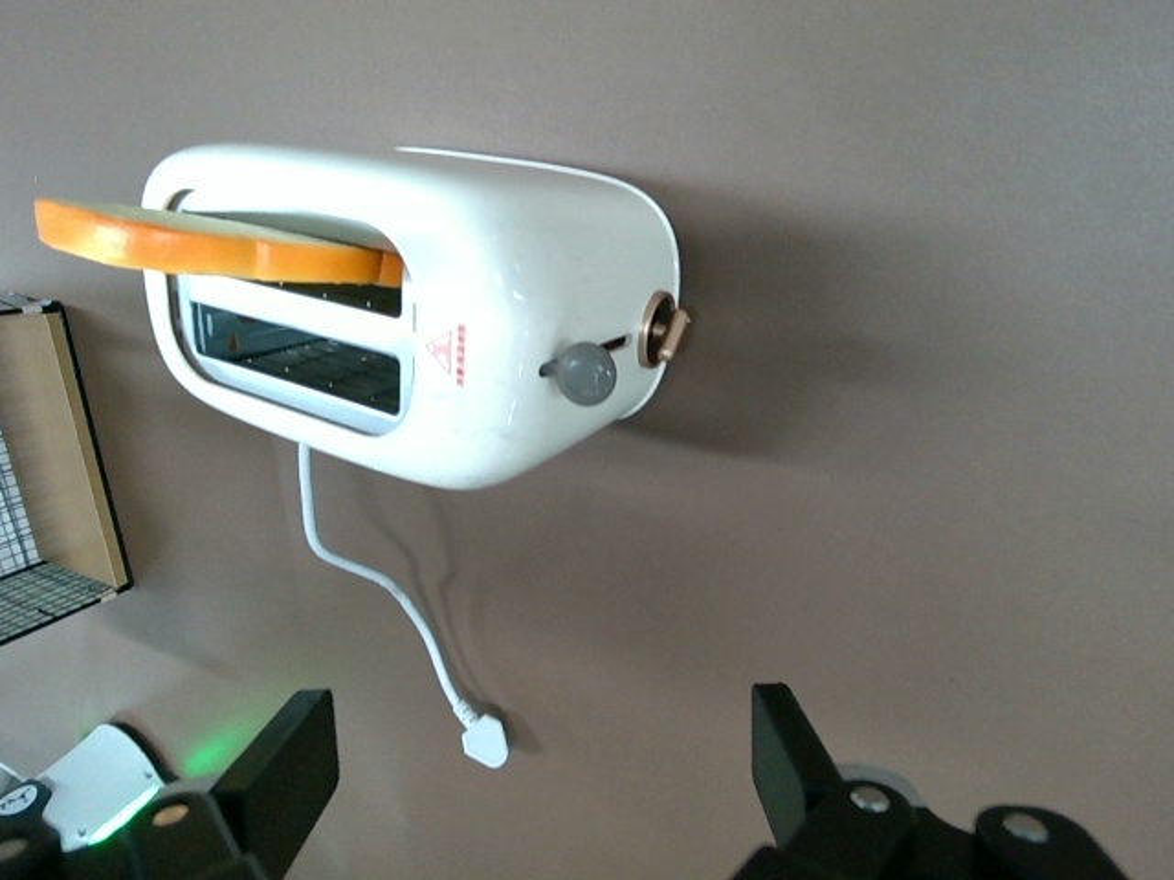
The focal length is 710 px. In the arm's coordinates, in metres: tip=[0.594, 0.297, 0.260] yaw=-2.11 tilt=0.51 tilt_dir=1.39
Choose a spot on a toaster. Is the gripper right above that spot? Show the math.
Toaster: pixel (527, 330)
Going straight down, the gripper lands at: (808, 407)
Offset right in the picture: about -0.074 m
Offset up in the picture: about 0.058 m
Picture right, in the arm's axes = (cos(yaw), sin(yaw)) = (cos(-2.11), sin(-2.11)) = (-0.513, -0.858)
Picture up, in the arm's axes = (-sin(yaw), cos(yaw)) = (0.858, -0.513)
Move = offset right * picture right + offset up * picture up = -0.074 * (-0.513, -0.858) + 0.058 * (0.858, -0.513) = (0.088, 0.034) m
New position = tip + move = (0.594, 0.297) + (0.088, 0.034) = (0.682, 0.331) m
Distance to move = sqrt(0.088^2 + 0.034^2) = 0.094 m
Lined up (within 0.02 m)? 0.094 >= 0.02, so no
